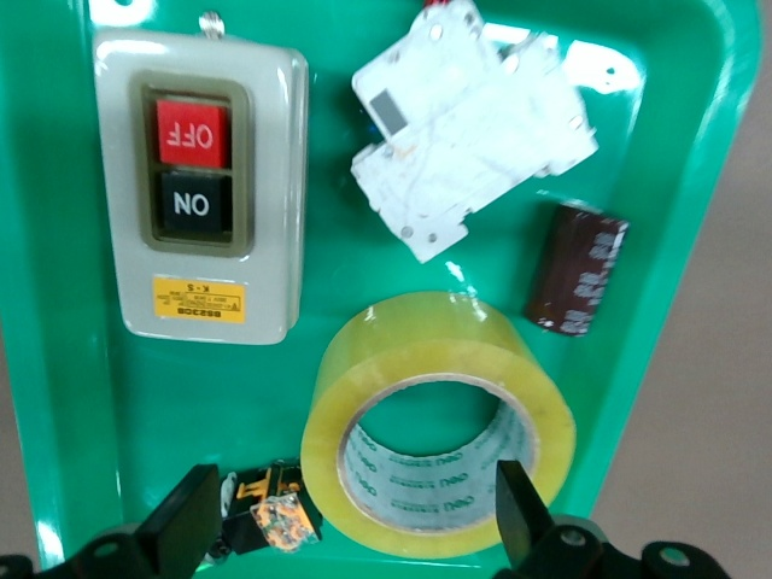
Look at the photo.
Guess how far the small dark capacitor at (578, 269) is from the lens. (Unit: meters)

0.183 m

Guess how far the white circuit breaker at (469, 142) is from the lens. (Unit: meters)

0.156 m

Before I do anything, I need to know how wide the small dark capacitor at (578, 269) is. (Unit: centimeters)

2.6 cm

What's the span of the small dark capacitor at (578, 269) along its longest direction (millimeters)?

51 mm

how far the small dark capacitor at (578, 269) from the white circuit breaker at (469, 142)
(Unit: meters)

0.068 m

